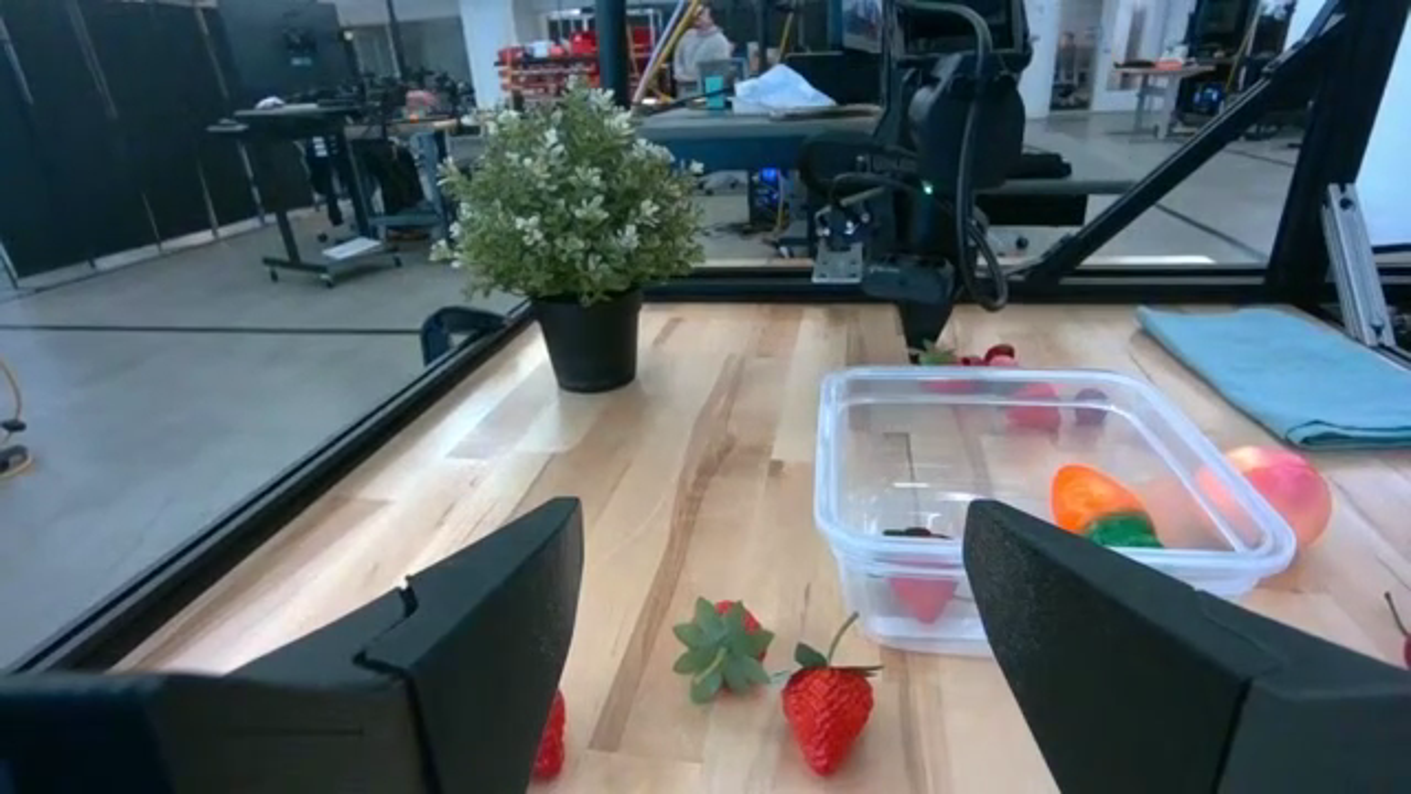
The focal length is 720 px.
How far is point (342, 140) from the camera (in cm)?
336.6
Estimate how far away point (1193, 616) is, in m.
0.07
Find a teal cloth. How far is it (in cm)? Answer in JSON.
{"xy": [1319, 389], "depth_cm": 45.8}
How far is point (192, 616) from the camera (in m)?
0.35
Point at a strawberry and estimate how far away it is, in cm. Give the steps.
Pixel: (825, 698)
Edges: (787, 720), (868, 681)
Apparent size = sqrt((868 - 787)**2 + (720 - 681)**2) = 90 px
Physical size ~ 3.3 cm
Depth = focal length * physical size / apparent size = 720 * 3.3 / 90 = 26.4 cm
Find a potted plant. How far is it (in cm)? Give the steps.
Pixel: (576, 230)
Edges: (518, 292), (664, 151)
Apparent size = sqrt((664 - 518)**2 + (292 - 151)**2) = 203 px
Physical size ~ 13.7 cm
Depth = focal length * physical size / apparent size = 720 * 13.7 / 203 = 48.6 cm
